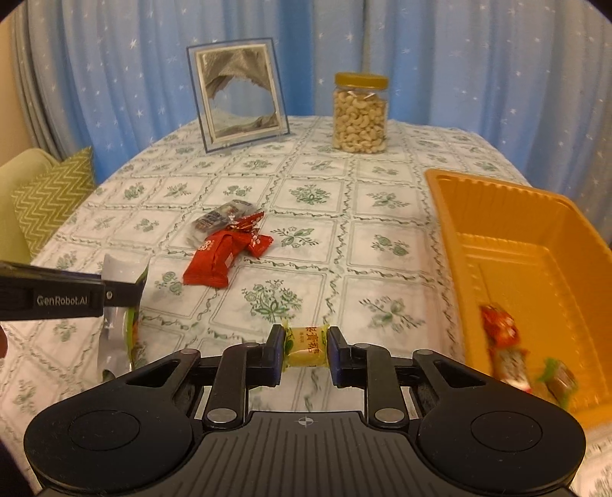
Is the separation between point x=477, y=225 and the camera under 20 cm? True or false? false
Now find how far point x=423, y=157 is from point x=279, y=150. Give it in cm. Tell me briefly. The distance is about 25.5 cm.
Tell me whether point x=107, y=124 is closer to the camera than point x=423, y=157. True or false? false
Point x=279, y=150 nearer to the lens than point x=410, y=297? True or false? false
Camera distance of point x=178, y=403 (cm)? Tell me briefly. About 6.4 cm from the camera.
